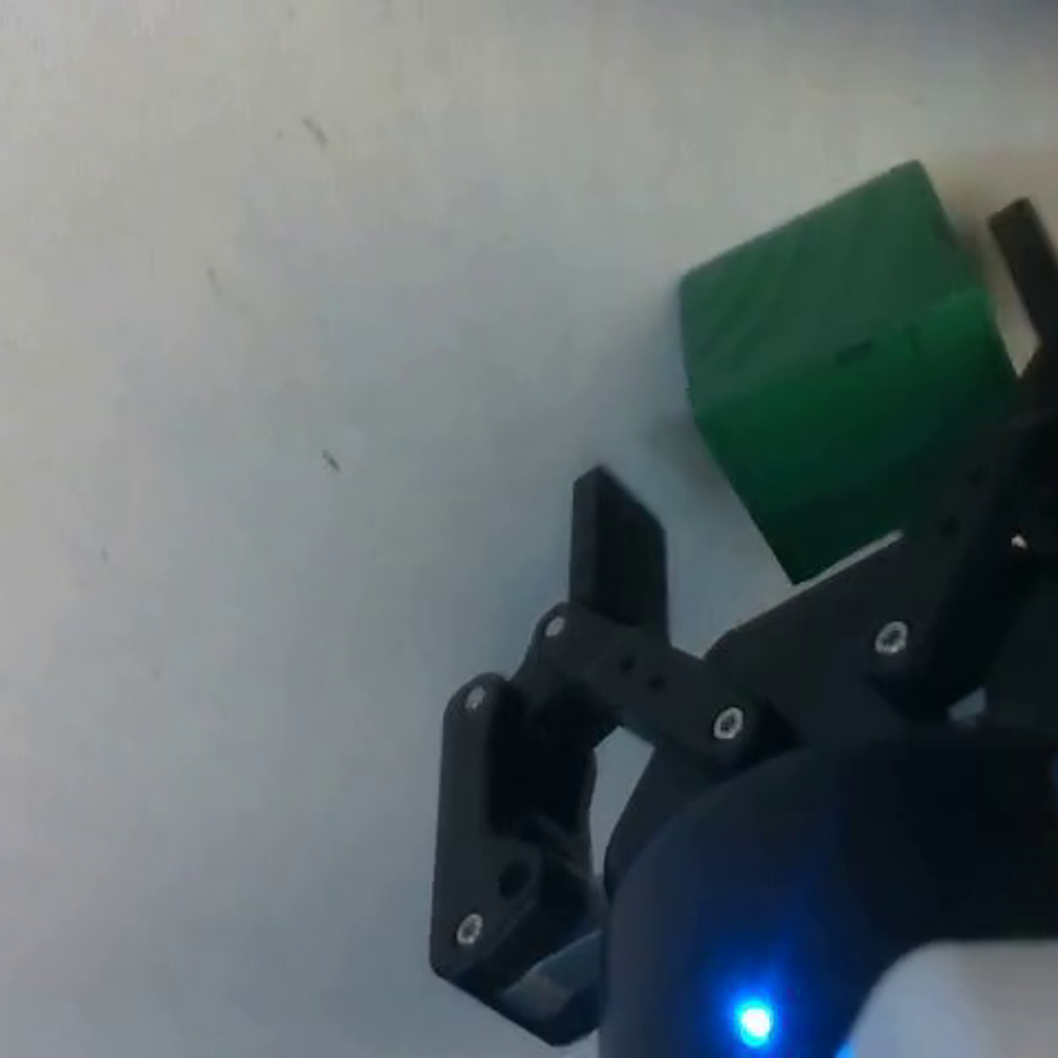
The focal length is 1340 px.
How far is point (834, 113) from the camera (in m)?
0.24
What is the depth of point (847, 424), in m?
0.21
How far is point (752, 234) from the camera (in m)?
0.25
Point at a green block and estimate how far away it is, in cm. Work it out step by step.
Pixel: (845, 391)
Opposite edges: (707, 448), (988, 294)
Size in pixels = sqrt((988 - 707)^2 + (448 - 294)^2) = 320 px
Real size: about 5.0 cm
Depth = focal length * real size / size in pixels = 1340 * 5.0 / 320 = 20.9 cm
